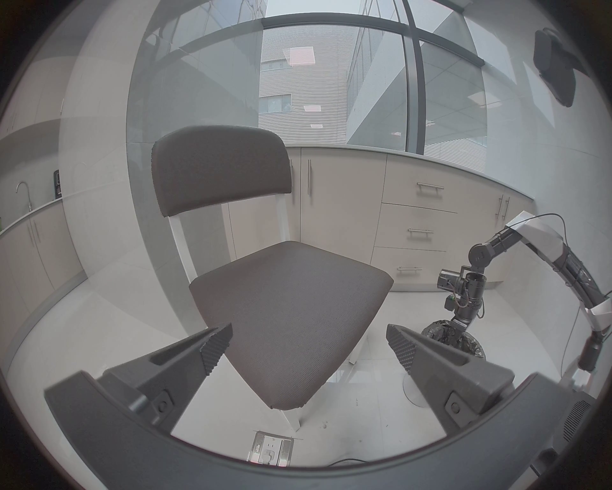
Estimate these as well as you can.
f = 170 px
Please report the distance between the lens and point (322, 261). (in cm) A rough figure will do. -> 44 cm.
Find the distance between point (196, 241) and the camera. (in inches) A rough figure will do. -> 25 in.
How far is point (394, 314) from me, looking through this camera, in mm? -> 808 mm.
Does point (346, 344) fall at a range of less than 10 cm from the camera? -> Nope.
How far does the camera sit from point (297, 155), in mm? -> 671 mm.
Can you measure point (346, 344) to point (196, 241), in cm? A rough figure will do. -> 69 cm.
